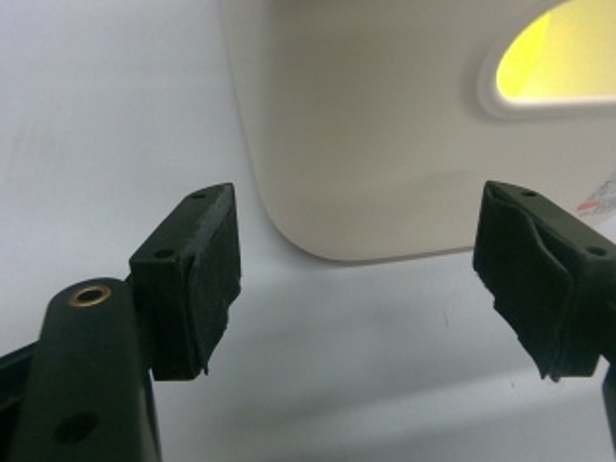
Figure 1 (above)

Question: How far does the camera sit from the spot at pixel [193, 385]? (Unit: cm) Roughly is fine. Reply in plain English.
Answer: The depth at the spot at pixel [193, 385] is 14 centimetres.

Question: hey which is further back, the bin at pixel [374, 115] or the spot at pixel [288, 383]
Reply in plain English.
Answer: In terms of distance to the camera, between the bin at pixel [374, 115] and the spot at pixel [288, 383] the larger belongs to the spot at pixel [288, 383].

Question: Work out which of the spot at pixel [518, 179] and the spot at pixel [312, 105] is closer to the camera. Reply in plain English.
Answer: Of the two, the spot at pixel [518, 179] and the spot at pixel [312, 105], the one nearest the camera is the spot at pixel [312, 105].

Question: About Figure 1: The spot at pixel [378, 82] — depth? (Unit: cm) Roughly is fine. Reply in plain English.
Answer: In camera coordinates, the spot at pixel [378, 82] has a depth of 9 centimetres.

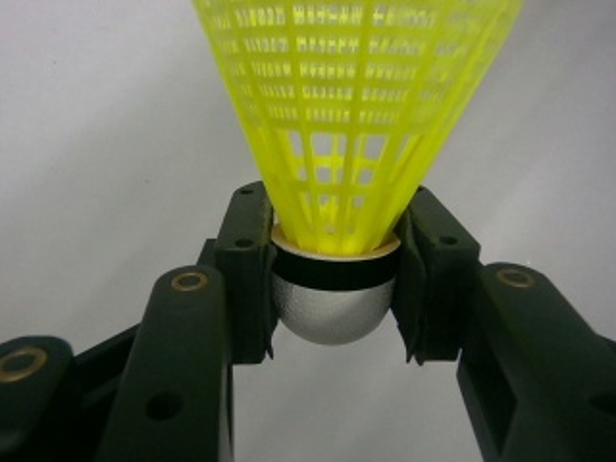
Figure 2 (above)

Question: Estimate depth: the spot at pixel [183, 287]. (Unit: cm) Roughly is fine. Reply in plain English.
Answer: The z-distance from the camera to the spot at pixel [183, 287] is 8 centimetres.

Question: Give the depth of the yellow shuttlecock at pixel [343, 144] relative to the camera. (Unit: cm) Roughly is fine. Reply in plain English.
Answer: Relative to the camera, the yellow shuttlecock at pixel [343, 144] sits at a depth of 7 centimetres.

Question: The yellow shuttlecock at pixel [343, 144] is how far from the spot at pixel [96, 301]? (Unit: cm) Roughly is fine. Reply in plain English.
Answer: Taking depth into account, the spot at pixel [96, 301] and the yellow shuttlecock at pixel [343, 144] are 12 centimetres apart.

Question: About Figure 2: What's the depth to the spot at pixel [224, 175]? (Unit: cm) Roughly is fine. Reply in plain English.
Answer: The image puts the spot at pixel [224, 175] at a depth of 16 centimetres.

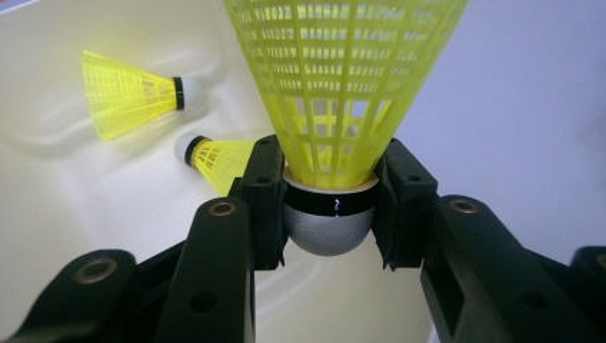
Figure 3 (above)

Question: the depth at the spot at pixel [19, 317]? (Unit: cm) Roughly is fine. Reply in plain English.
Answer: The spot at pixel [19, 317] sits 22 centimetres from the camera.

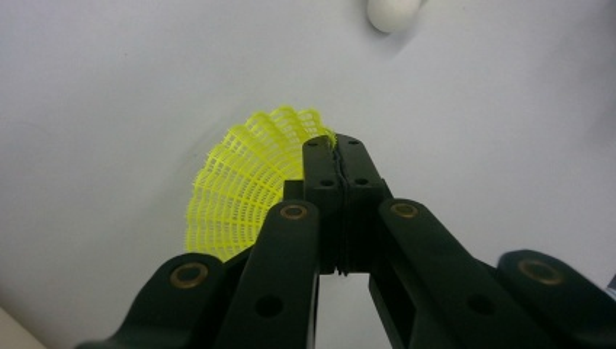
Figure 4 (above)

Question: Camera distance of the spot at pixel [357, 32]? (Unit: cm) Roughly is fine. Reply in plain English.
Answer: The distance between the lens and the spot at pixel [357, 32] is 18 centimetres.

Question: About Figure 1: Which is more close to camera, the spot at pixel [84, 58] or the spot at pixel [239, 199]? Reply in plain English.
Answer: Of the spot at pixel [84, 58] and the spot at pixel [239, 199], the camera is closer to the spot at pixel [239, 199].

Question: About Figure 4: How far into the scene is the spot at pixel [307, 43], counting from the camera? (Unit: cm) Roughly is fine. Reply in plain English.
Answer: The distance from the camera to the spot at pixel [307, 43] is 17 centimetres.

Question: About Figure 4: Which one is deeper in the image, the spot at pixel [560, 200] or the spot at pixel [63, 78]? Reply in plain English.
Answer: Of the spot at pixel [63, 78] and the spot at pixel [560, 200], the more remote from the camera is the spot at pixel [560, 200].

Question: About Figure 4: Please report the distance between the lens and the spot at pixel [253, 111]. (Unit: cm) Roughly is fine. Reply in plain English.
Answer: The z-distance from the camera to the spot at pixel [253, 111] is 16 centimetres.

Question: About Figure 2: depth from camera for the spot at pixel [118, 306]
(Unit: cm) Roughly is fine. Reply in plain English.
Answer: Judging by eye, the spot at pixel [118, 306] is 15 centimetres from the camera.

